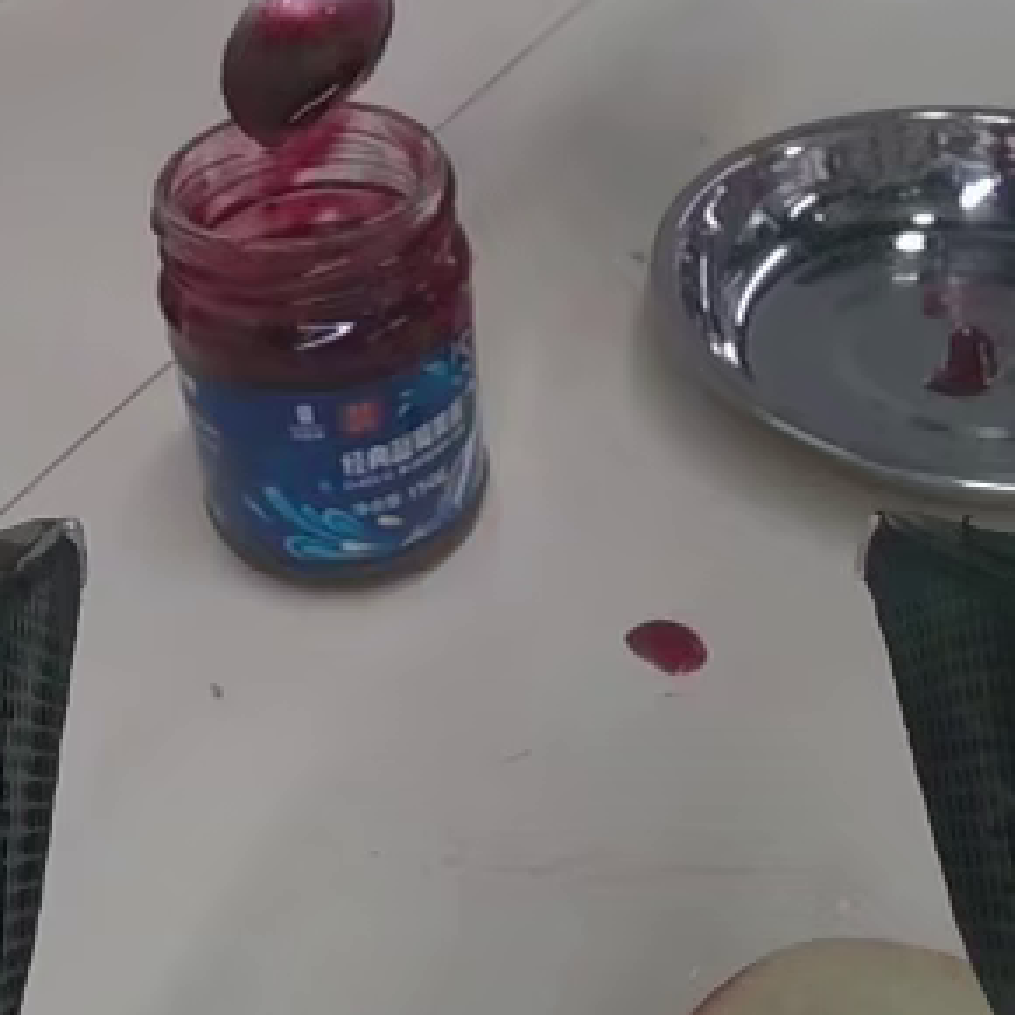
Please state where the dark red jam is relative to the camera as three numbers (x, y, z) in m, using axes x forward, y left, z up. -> [0.230, 0.007, 0.033]
